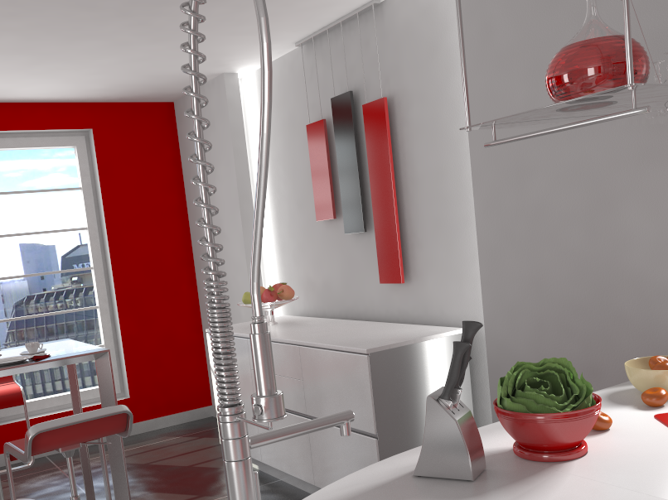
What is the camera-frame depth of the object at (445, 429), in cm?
156.8
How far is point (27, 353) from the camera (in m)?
3.510
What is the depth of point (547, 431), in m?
1.579
